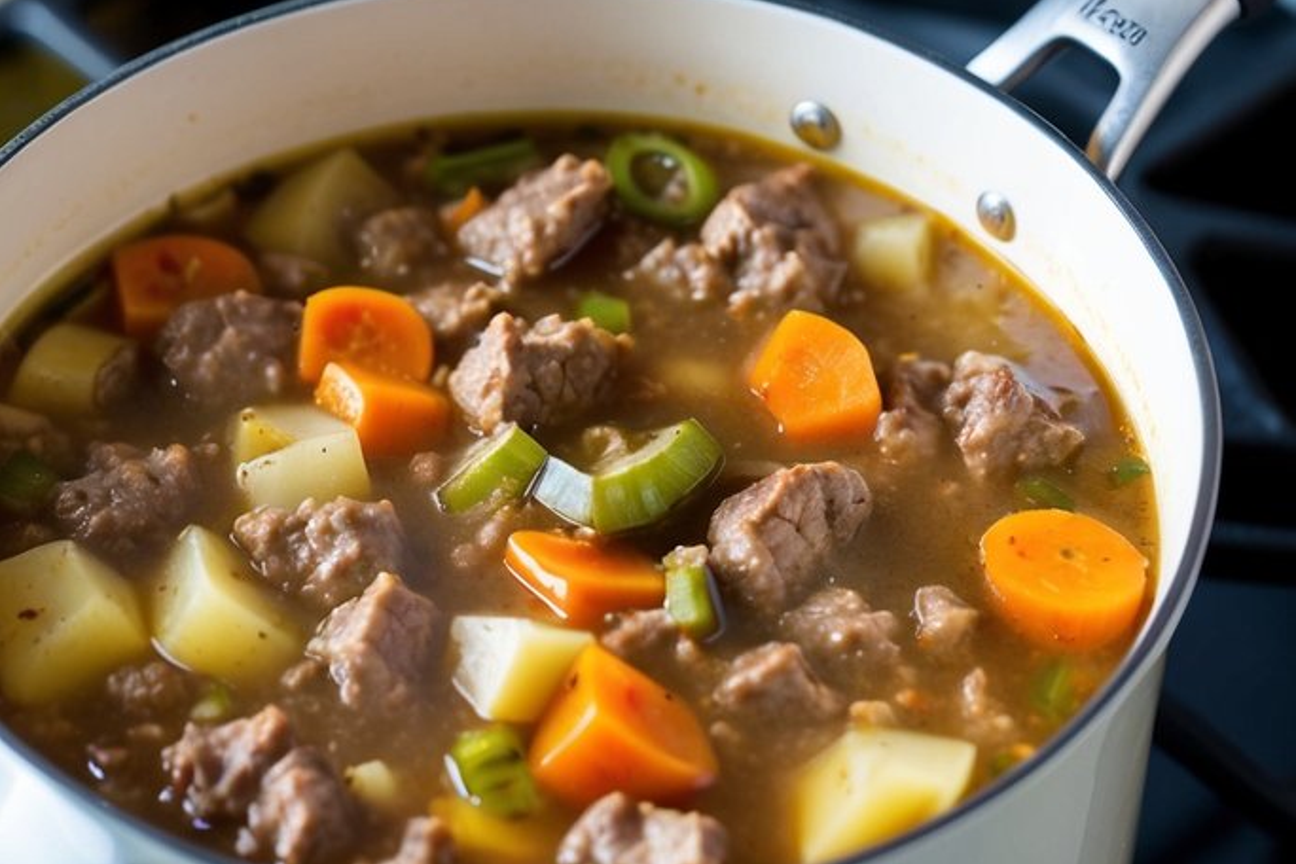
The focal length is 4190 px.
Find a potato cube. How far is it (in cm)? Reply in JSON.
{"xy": [220, 612], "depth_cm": 69.6}
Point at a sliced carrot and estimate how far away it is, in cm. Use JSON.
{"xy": [620, 738], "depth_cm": 66.5}
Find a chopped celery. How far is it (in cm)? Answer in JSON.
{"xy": [631, 478], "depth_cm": 71.9}
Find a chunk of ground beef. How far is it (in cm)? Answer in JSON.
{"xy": [635, 857], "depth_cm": 64.4}
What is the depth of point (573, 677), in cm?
68.0
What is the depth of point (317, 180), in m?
0.785
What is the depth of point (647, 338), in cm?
76.6
